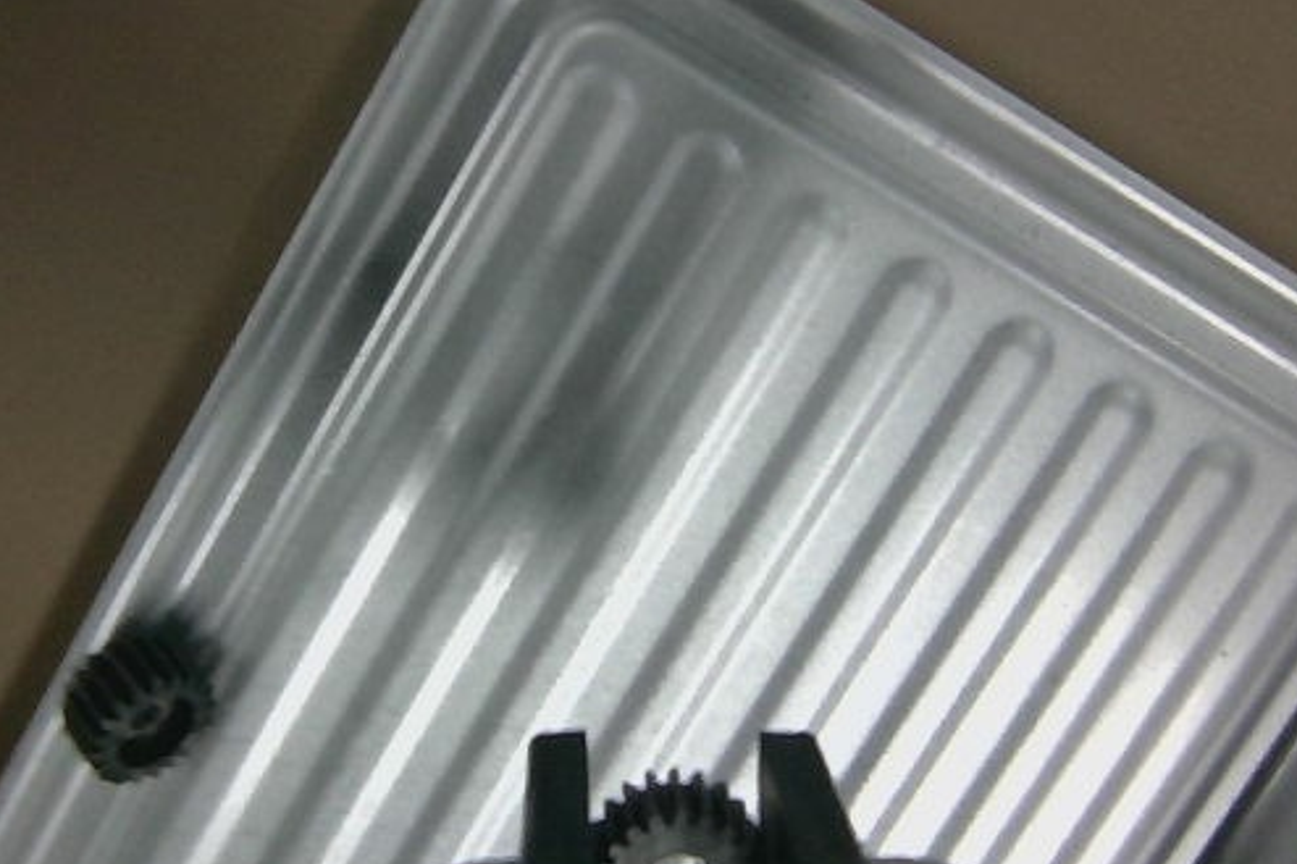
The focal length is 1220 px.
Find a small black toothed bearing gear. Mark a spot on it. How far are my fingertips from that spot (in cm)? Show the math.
Where the fingertips would meet: at (672, 812), depth ≈ 16.0 cm
Small black toothed bearing gear: at (137, 699), depth ≈ 18.8 cm
Forward = object depth − fingertip depth = 18.8 − 16.0 = 2.8 cm
Right of the fingertips ≈ -8.0 cm
Down from the fingertips ≈ -0.7 cm
Total distance = √(forward² + right² + down²) = √(2.8² + (-8.0)² + (-0.7)²) = 8.5 cm
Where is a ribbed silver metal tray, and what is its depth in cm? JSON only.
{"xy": [710, 374], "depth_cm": 20.2}
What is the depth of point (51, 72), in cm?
19.5
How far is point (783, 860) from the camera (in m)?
0.127
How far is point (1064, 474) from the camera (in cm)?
20.6
